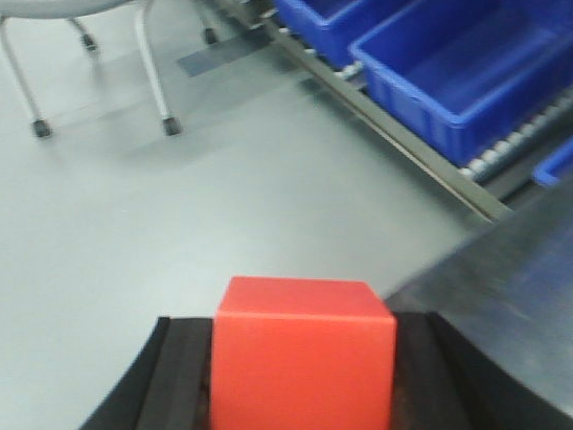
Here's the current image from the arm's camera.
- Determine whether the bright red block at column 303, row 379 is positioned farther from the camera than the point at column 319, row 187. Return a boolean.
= false
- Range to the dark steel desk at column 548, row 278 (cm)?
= 32.7
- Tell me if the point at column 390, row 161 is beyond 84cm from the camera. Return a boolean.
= true
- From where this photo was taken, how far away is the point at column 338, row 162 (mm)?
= 1352
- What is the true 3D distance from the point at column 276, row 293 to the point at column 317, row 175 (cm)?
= 123.2
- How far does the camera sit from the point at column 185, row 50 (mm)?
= 1879
